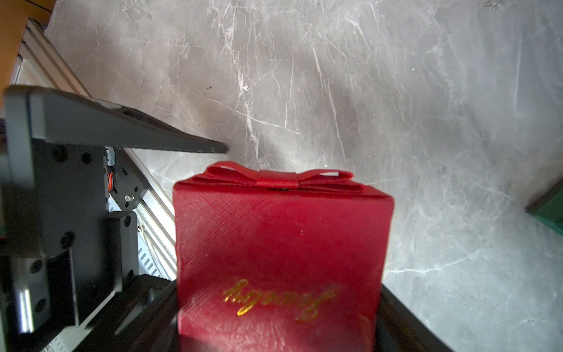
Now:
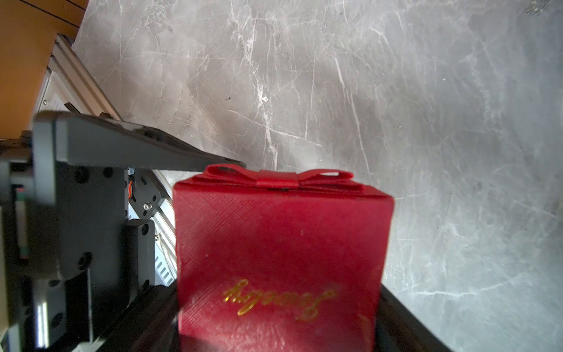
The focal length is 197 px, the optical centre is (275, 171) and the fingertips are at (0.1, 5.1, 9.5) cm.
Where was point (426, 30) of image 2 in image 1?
[397, 21]
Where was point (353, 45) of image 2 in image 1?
[330, 35]
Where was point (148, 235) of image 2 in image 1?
[131, 227]
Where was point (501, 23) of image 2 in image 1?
[464, 15]
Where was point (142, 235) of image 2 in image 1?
[124, 227]
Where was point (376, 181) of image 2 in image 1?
[352, 167]
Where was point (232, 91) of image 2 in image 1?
[214, 80]
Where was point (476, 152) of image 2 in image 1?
[441, 139]
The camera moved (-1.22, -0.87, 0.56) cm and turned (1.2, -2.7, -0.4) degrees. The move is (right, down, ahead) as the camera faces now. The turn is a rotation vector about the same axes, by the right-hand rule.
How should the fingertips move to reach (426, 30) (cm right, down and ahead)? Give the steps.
Match in image 1: (397, 21)
Lens distortion: small
With the camera's turn undone = (397, 21) rotated by (-1.2, 2.7, 0.4) degrees = (409, 24)
Shift in x = 409 - 426 = -17 px
Pixels from centre = 409 - 275 = 134 px
Depth = (focal length * move right - pixels from centre * move ahead) / shift = (197 * (-1.22) - 134 * 0.56) / (-17) = (-240.34 - 75.04) / (-17) = -315.38 / (-17) = 18.6 cm
Right of the camera ~ 14.3 cm
Down from the camera ~ -12.5 cm
From the fingertips = (right, down, depth) - fingertips = (14.3, -12.5, 18.6) - (0.1, 5.1, 9.5) = (14.2, -17.6, 9.1) cm
Between the fingers? no
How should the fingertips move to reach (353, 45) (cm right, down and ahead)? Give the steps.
Match in image 1: (330, 35)
Lens distortion: small
With the camera's turn undone = (330, 35) rotated by (-1.2, 2.7, 0.4) degrees = (340, 40)
Shift in x = 340 - 353 = -13 px
Pixels from centre = 340 - 275 = 65 px
Depth = (focal length * move right - pixels from centre * move ahead) / shift = (197 * (-1.22) - 65 * 0.56) / (-13) = (-240.34 - 36.4) / (-13) = -276.74 / (-13) = 21.3 cm
Right of the camera ~ 8.5 cm
Down from the camera ~ -12.7 cm
From the fingertips = (right, down, depth) - fingertips = (8.5, -12.7, 21.3) - (0.1, 5.1, 9.5) = (8.4, -17.8, 11.8) cm
Between the fingers? no
